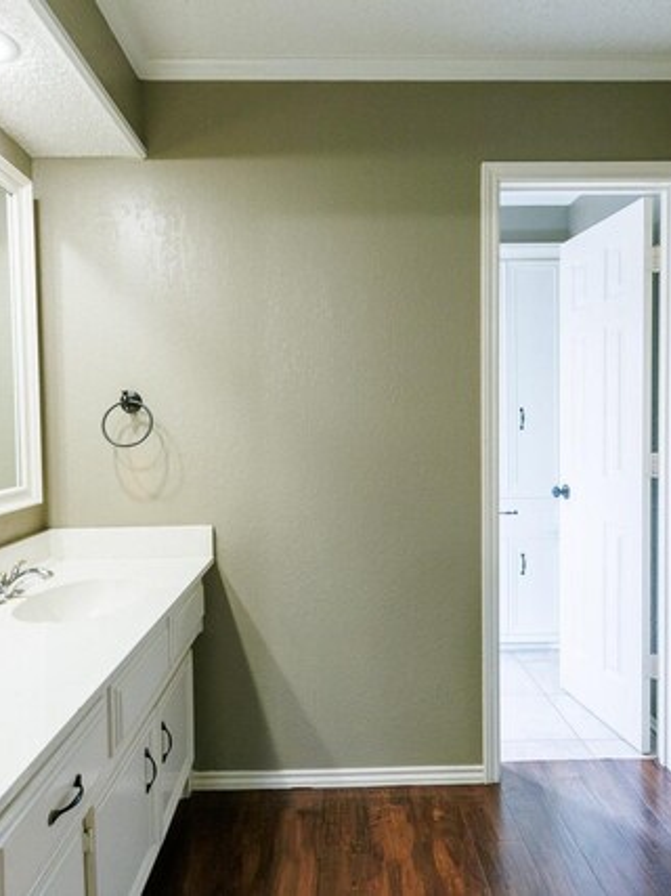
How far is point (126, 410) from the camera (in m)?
2.062
